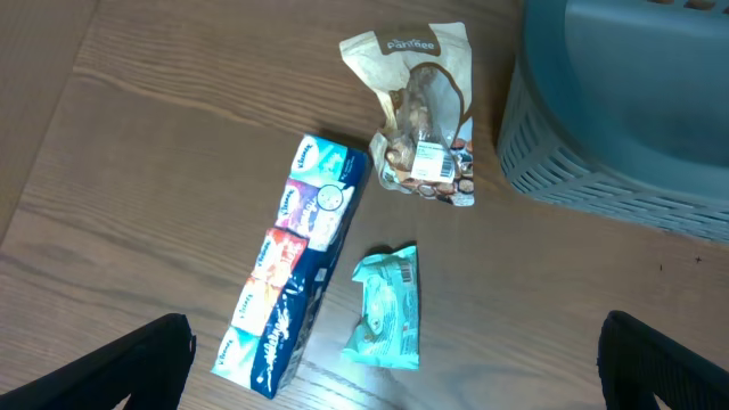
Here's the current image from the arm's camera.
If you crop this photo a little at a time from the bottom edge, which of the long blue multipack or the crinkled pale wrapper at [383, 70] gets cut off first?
the long blue multipack
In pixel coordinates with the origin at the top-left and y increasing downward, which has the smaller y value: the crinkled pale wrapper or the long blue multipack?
the crinkled pale wrapper
